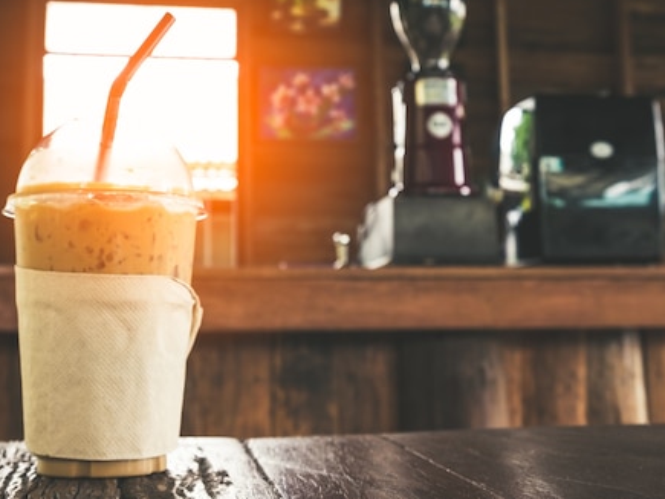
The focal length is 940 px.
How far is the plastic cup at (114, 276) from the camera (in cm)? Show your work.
Edges: (94, 119), (94, 477)
Physical size ≈ 30.3 cm
Size in pixels = 477 - 119 = 358 px
Depth = focal length * physical size / size in pixels = 940 * 30.3 / 358 = 79.6 cm
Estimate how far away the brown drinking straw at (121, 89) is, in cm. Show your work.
Edges: (167, 12), (92, 178)
Physical size ≈ 16.3 cm
Size in pixels = sqrt((167 - 92)^2 + (178 - 12)^2) = 182 px
Depth = focal length * physical size / size in pixels = 940 * 16.3 / 182 = 84.2 cm
